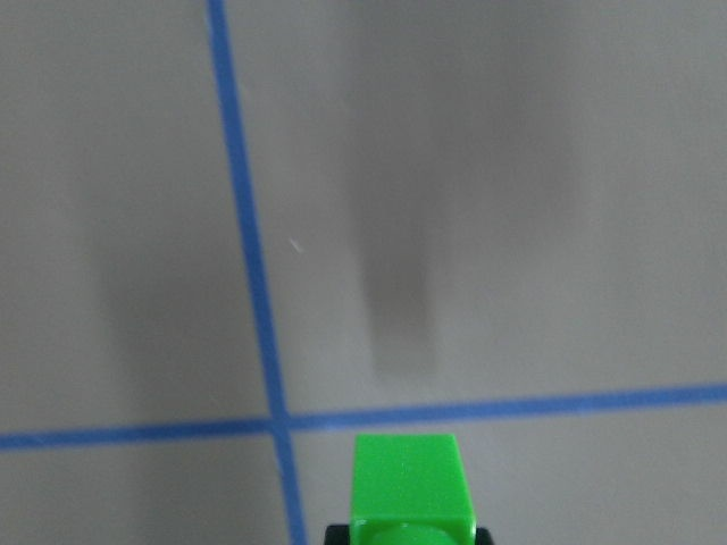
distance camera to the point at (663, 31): 0.245 m
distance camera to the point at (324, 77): 0.257 m
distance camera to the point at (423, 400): 0.283 m
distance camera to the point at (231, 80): 0.260 m
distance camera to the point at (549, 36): 0.248 m
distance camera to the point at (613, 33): 0.246 m
